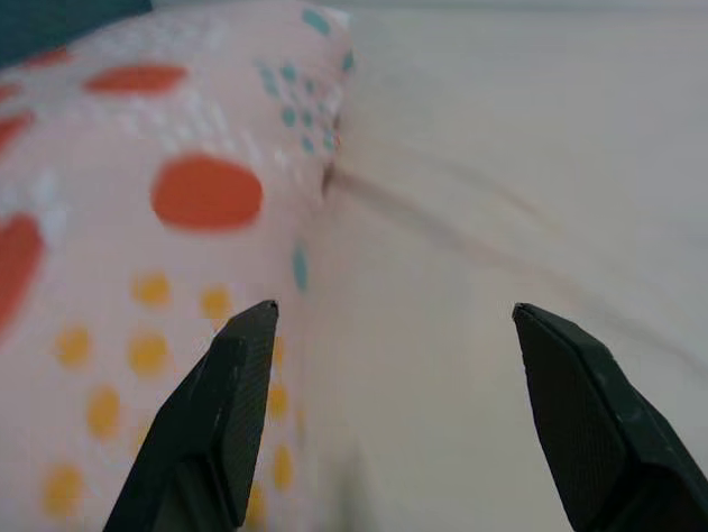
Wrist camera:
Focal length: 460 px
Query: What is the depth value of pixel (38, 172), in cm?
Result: 21.7 cm.
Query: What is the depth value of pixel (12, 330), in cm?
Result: 17.1 cm.
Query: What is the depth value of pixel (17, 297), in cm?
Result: 17.7 cm.
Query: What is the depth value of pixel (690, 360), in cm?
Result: 29.6 cm.
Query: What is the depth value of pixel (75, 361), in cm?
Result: 16.8 cm.
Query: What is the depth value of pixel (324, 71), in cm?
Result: 42.2 cm.
